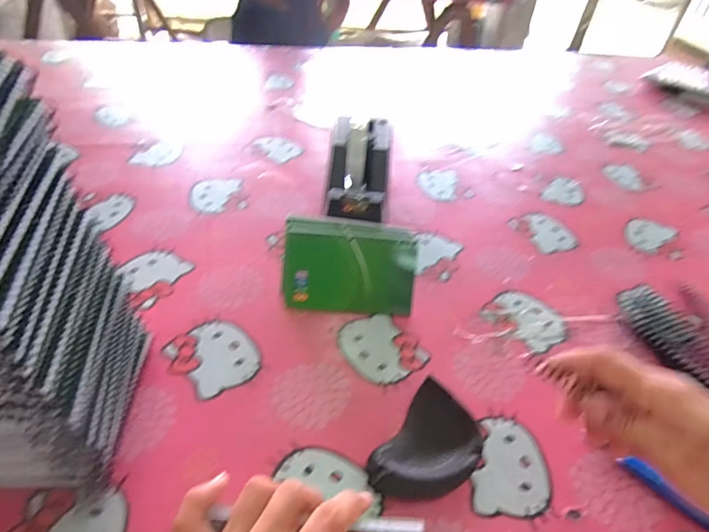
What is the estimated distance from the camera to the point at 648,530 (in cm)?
32.9

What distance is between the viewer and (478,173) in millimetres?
682

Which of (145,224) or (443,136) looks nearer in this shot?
(145,224)

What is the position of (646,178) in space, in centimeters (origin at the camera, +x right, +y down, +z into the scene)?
(47.8, -14.3, 72.1)

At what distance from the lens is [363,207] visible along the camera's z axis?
45.0 cm

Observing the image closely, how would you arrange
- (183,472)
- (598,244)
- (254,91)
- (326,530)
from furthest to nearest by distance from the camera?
(254,91) → (598,244) → (183,472) → (326,530)

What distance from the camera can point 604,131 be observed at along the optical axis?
84.7cm

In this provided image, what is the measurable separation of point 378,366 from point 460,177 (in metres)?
0.370

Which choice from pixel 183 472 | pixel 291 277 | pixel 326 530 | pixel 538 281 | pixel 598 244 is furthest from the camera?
pixel 598 244

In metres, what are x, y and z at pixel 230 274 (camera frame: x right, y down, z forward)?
(-0.137, 0.009, 0.485)

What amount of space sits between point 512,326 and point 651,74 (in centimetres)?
91.7

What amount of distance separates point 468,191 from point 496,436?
0.373 meters

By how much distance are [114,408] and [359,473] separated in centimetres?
19.1

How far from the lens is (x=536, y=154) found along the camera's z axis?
2.415 ft

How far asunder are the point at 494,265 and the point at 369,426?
0.260 meters

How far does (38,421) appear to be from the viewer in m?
0.241

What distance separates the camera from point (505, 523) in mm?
327

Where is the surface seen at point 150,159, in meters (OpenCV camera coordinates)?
(-0.296, -0.154, 0.637)

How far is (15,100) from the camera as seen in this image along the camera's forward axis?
0.231 metres

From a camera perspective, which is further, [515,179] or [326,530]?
[515,179]

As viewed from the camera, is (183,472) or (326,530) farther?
(183,472)

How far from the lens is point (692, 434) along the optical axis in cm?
21.8

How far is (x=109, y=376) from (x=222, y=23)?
2.261 m
